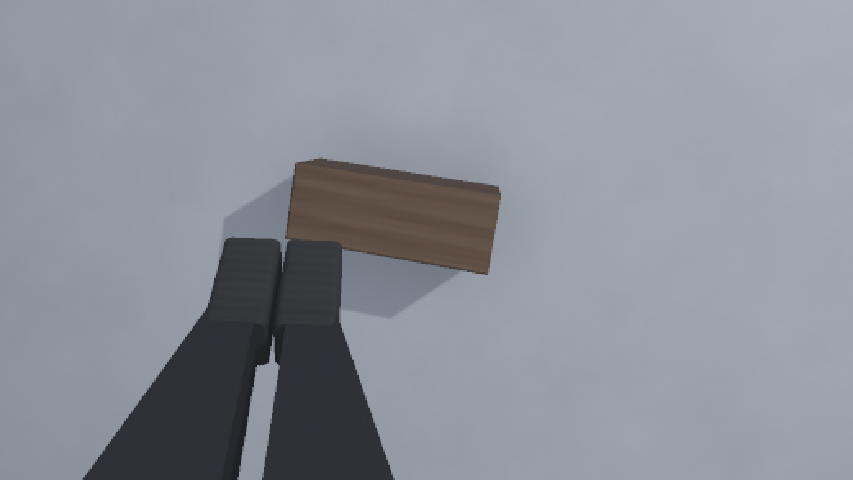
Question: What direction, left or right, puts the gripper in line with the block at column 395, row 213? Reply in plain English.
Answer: Right, I think.

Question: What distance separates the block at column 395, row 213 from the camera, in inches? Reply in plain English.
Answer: It's roughly 12.4 inches from the lens.

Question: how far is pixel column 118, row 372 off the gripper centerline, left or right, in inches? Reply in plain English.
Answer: Roughly 4.8 inches left for pixel column 118, row 372.

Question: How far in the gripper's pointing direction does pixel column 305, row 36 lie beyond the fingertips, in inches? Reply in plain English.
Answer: Still 9.4 inches.

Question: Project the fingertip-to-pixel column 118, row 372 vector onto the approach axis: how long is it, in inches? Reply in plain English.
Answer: 6.2 inches or so.

